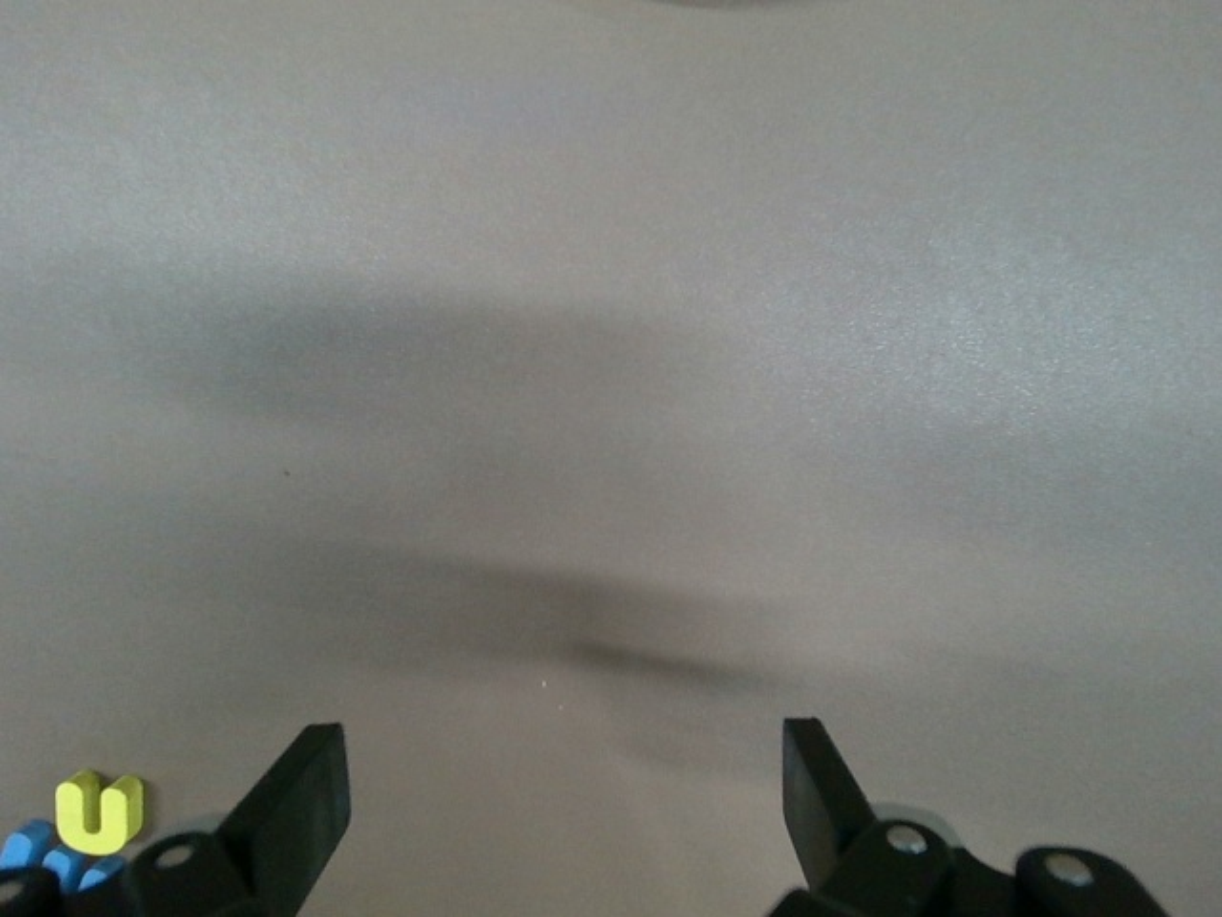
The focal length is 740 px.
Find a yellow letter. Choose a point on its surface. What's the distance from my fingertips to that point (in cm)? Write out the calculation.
Where the fingertips would meet: at (566, 731), depth ~ 16.4 cm
Yellow letter: at (96, 822), depth ~ 23.6 cm
Ahead = object depth - fingertip depth = 23.6 - 16.4 = 7.2 cm
Right of the fingertips ~ -15.7 cm
Down from the fingertips ~ 5.7 cm
Distance = sqrt(ahead**2 + right**2 + down**2) = sqrt(7.2**2 + (-15.7)**2 + 5.7**2) = 18.2 cm
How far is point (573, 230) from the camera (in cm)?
20.2
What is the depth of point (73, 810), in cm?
23.3
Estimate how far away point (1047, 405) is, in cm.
20.0
